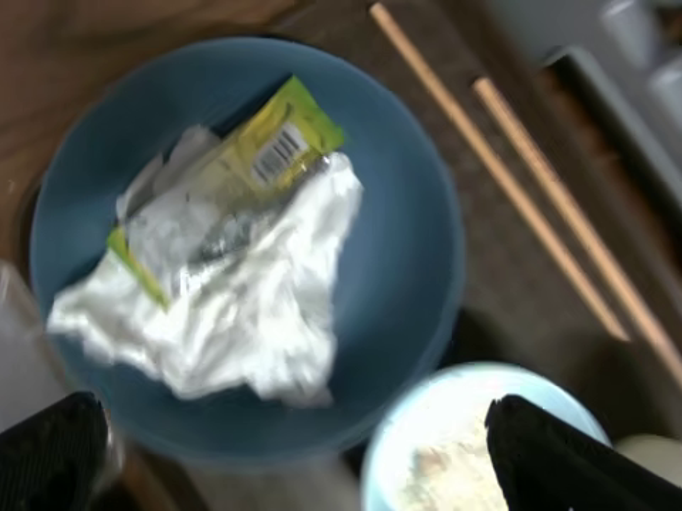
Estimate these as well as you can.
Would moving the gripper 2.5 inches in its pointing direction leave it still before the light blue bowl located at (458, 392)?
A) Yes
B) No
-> A)
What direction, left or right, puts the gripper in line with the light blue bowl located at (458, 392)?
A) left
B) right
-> B)
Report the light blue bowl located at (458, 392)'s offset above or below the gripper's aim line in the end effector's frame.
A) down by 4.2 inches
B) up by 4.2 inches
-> A)
